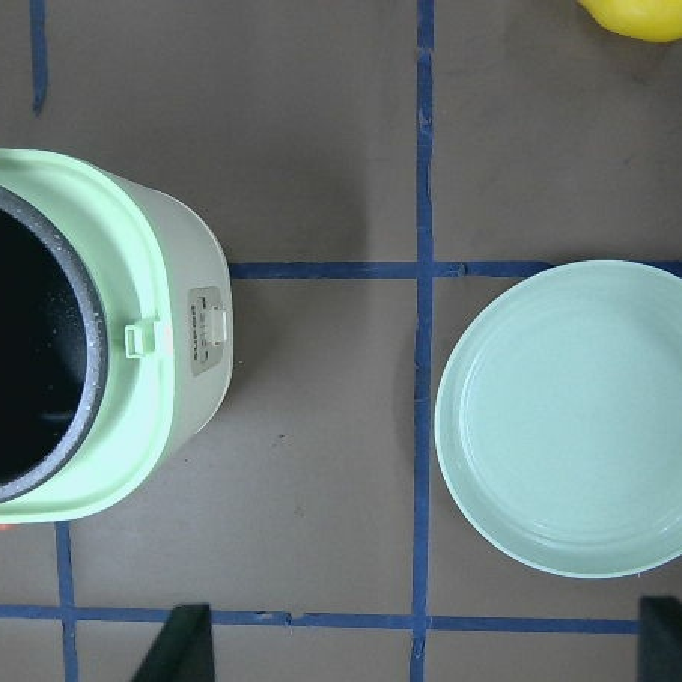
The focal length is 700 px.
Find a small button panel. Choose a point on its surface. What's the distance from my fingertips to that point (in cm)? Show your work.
Where the fingertips would meet: pixel (422, 618), depth ≈ 16.0 cm
Small button panel: pixel (205, 331), depth ≈ 35.0 cm
Forward = object depth - fingertip depth = 35.0 - 16.0 = 19.0 cm
Right of the fingertips ≈ -9.6 cm
Down from the fingertips ≈ -7.2 cm
Total distance = √(forward² + right² + down²) = √(19.0² + (-9.6)² + (-7.2)²) = 22.5 cm
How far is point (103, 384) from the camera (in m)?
0.285
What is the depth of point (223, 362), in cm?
39.9
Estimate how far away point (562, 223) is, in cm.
43.8
